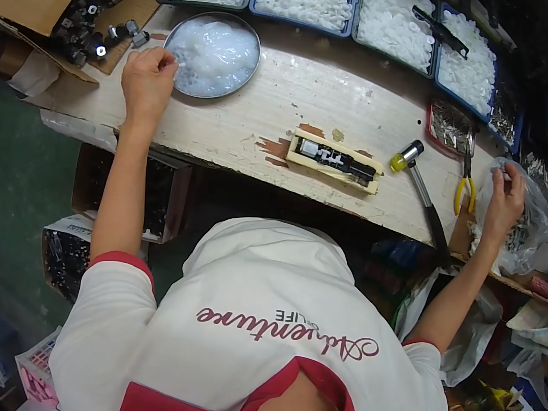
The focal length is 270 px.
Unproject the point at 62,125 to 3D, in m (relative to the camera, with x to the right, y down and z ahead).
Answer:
(-0.365, -0.141, 0.338)

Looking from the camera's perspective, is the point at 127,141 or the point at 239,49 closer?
the point at 127,141

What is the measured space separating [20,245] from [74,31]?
1447 mm

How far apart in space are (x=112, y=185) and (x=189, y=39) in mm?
237

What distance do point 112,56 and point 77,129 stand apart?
14.1 centimetres

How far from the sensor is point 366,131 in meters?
0.373

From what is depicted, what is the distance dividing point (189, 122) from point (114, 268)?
232mm

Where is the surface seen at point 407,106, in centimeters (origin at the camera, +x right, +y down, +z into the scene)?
(22.8, -15.4, 37.2)

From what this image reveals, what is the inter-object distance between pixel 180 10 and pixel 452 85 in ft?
1.513

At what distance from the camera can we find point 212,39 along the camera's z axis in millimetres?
313

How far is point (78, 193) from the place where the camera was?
67.9 cm

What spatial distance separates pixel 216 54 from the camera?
315 millimetres

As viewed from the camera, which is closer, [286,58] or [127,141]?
[127,141]

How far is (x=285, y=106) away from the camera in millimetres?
360

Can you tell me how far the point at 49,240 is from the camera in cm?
68.8

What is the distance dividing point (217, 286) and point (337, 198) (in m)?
0.224

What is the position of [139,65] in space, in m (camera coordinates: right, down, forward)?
(-0.142, -0.155, 0.233)

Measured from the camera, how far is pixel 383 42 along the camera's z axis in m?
0.307

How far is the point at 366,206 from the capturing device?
0.386 meters

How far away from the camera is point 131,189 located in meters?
0.281
